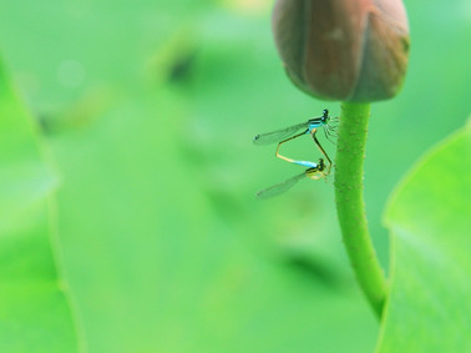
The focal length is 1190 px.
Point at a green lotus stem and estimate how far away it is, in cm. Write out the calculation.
Pixel: (355, 205)
Opposite edges: (345, 102), (378, 317)
Apparent span = sqrt((378 - 345)**2 + (317 - 102)**2) = 218 px
True span ~ 5.3 cm
Distance from the camera = focal length * true span / apparent span = 1190 * 5.3 / 218 = 28.9 cm
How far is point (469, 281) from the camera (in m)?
0.36
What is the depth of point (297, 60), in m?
0.27
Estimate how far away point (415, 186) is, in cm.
37.1
